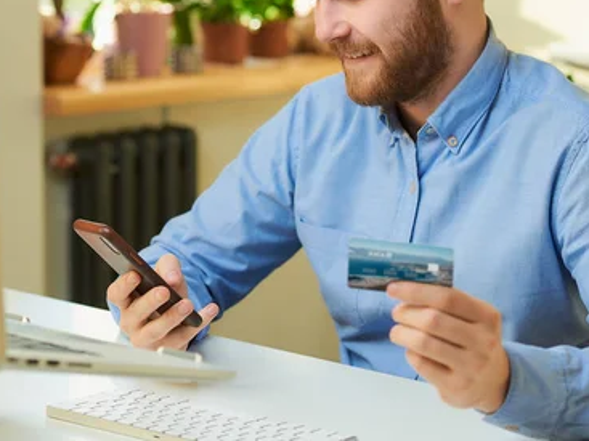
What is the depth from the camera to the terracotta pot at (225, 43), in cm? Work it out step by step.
Opposite edges: (202, 43), (249, 43)
Real span parallel to the image plane ≈ 12.7 cm
Apparent span = 249 - 202 = 47 px
Focal length ≈ 1350 px
Distance from the camera = focal length * real span / apparent span = 1350 * 12.7 / 47 = 364.8 cm
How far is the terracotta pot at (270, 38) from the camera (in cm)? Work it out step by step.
Opposite edges: (249, 38), (290, 38)
Real span parallel to the image plane ≈ 11.7 cm
Apparent span = 290 - 249 = 41 px
Distance from the camera = focal length * real span / apparent span = 1350 * 11.7 / 41 = 385.2 cm
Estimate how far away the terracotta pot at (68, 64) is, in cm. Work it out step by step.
Opposite edges: (43, 51), (94, 51)
Real span parallel to the image plane ≈ 12.2 cm
Apparent span = 94 - 43 = 51 px
Distance from the camera = focal length * real span / apparent span = 1350 * 12.2 / 51 = 322.9 cm
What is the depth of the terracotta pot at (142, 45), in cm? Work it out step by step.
Opposite edges: (142, 10), (142, 78)
Real span parallel to the image plane ≈ 17.0 cm
Apparent span = 78 - 10 = 68 px
Distance from the camera = focal length * real span / apparent span = 1350 * 17.0 / 68 = 337.5 cm
